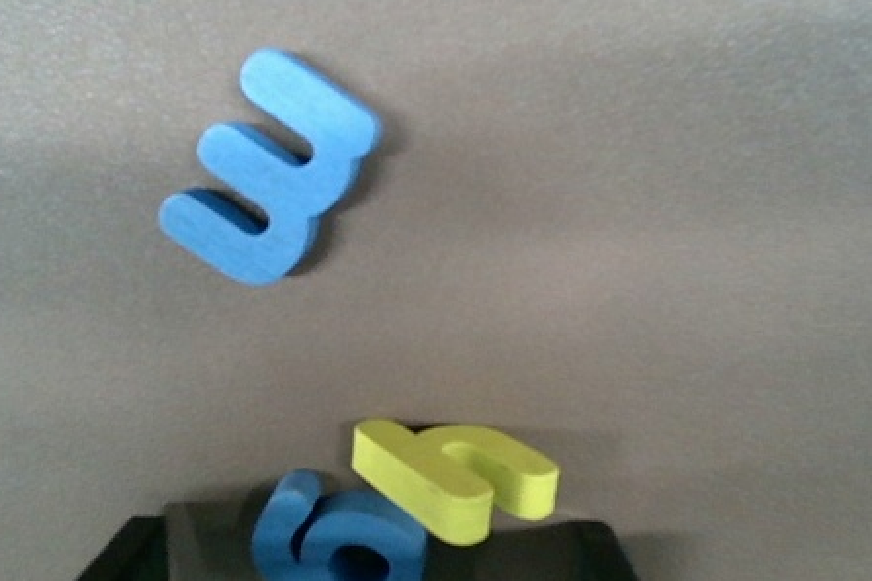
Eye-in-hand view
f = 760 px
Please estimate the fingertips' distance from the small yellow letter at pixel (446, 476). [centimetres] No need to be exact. 6
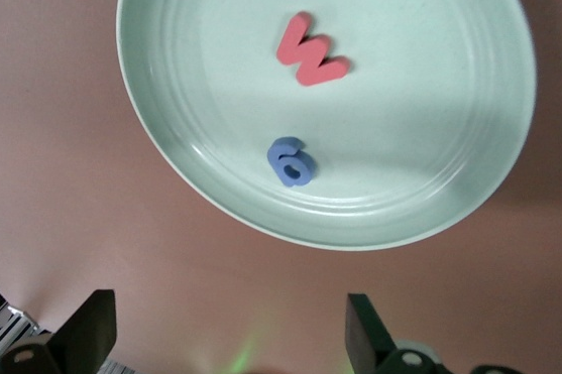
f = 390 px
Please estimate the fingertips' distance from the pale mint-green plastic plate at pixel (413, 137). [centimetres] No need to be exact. 12
